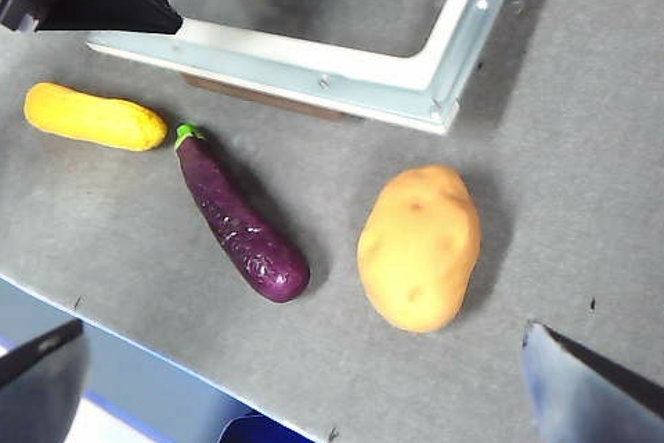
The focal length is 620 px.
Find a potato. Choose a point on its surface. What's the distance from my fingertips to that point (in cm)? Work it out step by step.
Where the fingertips would meet: at (308, 335), depth ~ 13.4 cm
Potato: at (422, 234), depth ~ 32.1 cm
Forward = object depth - fingertip depth = 32.1 - 13.4 = 18.7 cm
Right of the fingertips ~ 5.9 cm
Down from the fingertips ~ -1.6 cm
Straight-line distance = sqrt(forward**2 + right**2 + down**2) = sqrt(18.7**2 + 5.9**2 + (-1.6)**2) = 19.7 cm
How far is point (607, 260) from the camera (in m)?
0.339
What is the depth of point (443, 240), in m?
0.319
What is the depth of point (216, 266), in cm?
42.6
